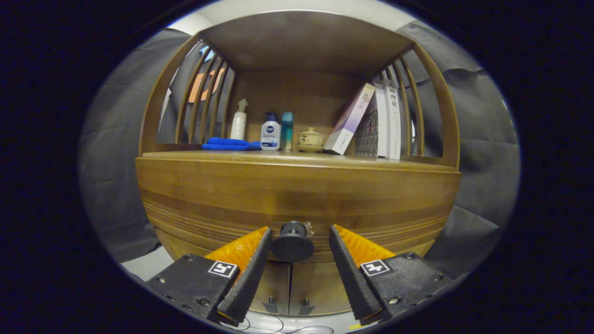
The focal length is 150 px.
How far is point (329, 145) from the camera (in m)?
0.384
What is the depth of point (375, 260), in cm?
6.7
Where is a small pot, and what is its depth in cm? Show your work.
Pixel: (310, 137)
Endpoints: (298, 135), (323, 137)
Apparent size = sqrt((323 - 298)^2 + (137 - 135)^2) = 25 px
True size ≈ 7.1 cm
Depth = focal length * true size / apparent size = 150 * 7.1 / 25 = 42.6 cm
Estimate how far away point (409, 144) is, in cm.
28.9
